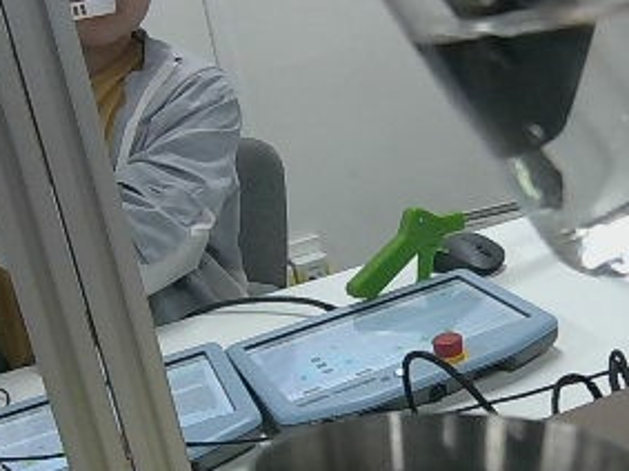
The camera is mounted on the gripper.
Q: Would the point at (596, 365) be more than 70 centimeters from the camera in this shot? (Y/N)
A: Y.
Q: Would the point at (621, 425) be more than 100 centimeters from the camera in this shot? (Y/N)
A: N.
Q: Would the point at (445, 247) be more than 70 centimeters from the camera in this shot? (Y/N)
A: Y.
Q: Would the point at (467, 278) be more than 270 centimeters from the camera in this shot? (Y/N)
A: N.
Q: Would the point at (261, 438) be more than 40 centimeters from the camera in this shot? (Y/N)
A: Y.
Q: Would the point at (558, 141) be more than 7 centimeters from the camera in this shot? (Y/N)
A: Y.
